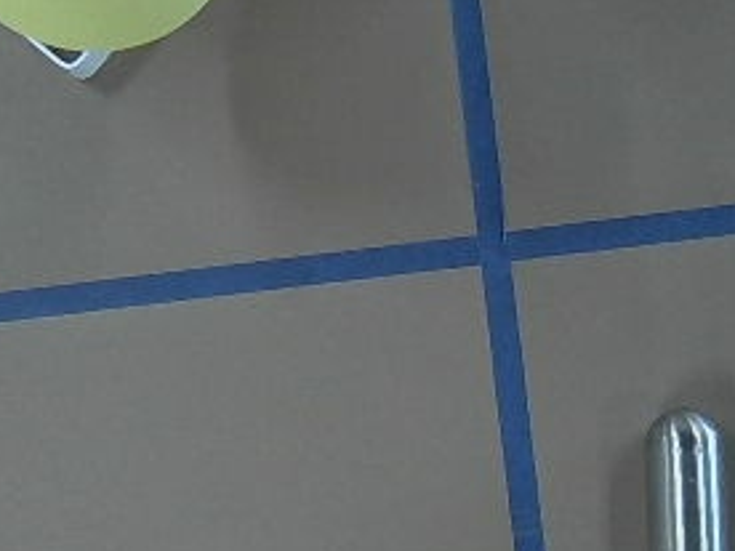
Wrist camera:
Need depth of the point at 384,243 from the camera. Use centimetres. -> 40.8 centimetres from the camera.
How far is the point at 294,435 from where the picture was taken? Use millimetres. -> Maybe 404 millimetres.
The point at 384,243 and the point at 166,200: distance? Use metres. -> Somewhere around 0.074 metres.
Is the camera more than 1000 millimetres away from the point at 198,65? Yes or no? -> no
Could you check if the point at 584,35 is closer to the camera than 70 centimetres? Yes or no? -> yes
